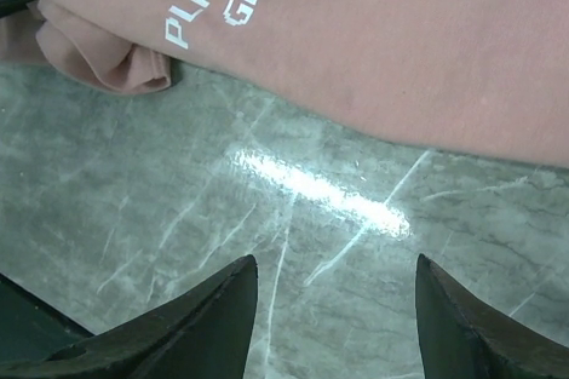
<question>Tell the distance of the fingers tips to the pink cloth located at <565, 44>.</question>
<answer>121mm</answer>
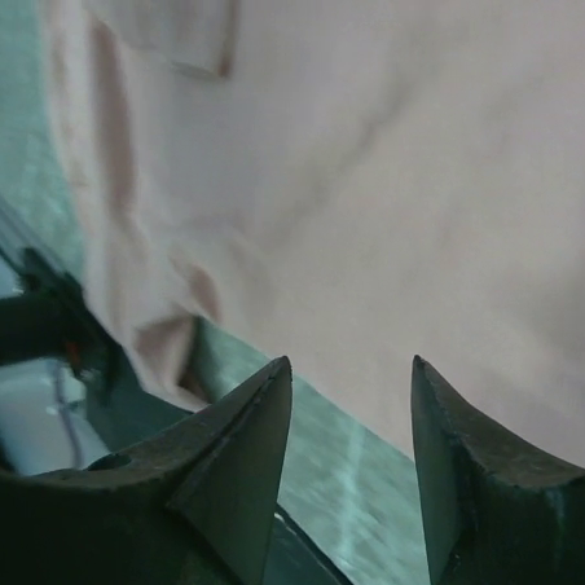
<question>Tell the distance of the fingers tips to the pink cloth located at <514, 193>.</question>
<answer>89mm</answer>
